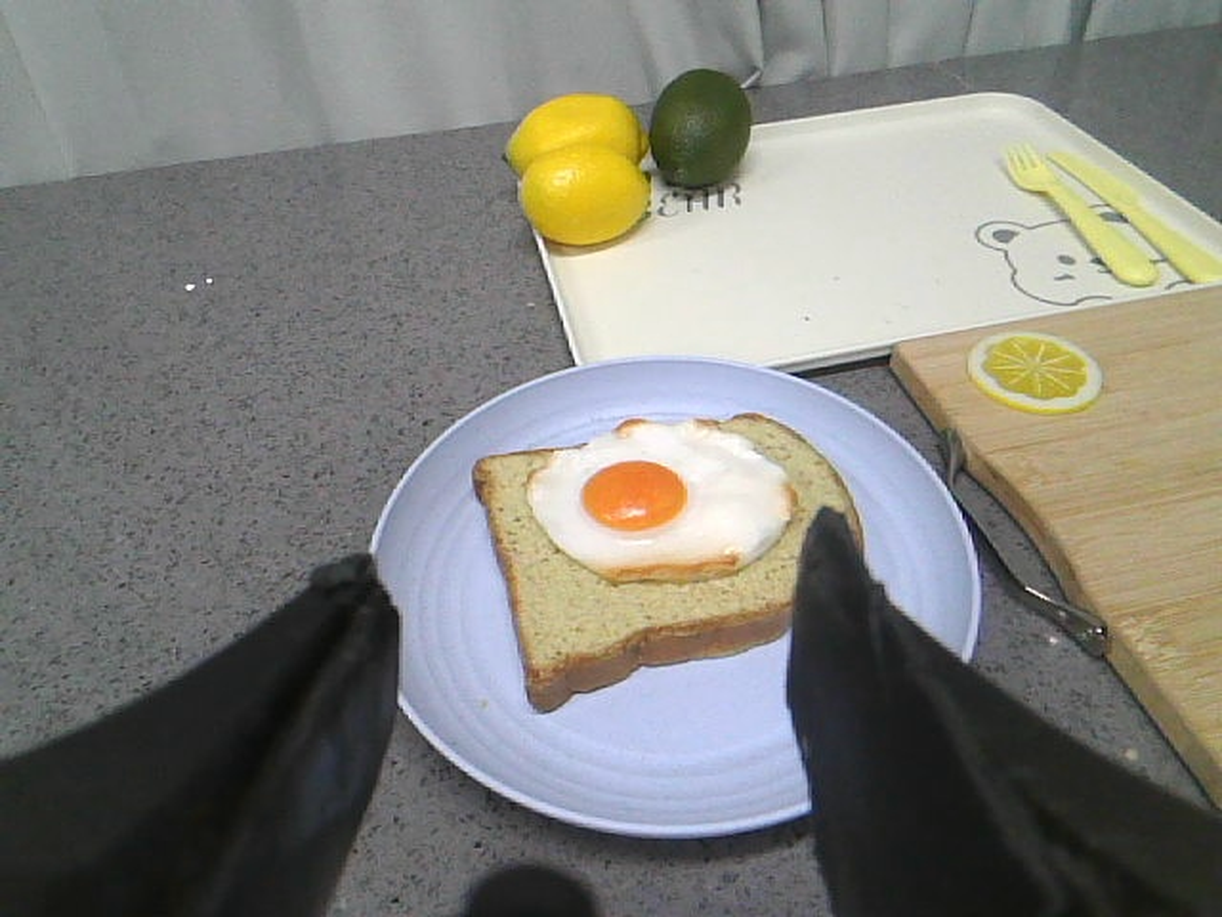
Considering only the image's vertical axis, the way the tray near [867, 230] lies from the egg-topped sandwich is up.
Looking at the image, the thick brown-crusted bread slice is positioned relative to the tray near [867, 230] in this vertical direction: down.
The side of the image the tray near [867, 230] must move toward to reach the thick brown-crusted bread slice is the left.
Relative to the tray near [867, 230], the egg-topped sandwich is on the left in the image.
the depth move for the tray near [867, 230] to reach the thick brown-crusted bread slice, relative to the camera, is closer
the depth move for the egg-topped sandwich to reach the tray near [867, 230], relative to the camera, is farther
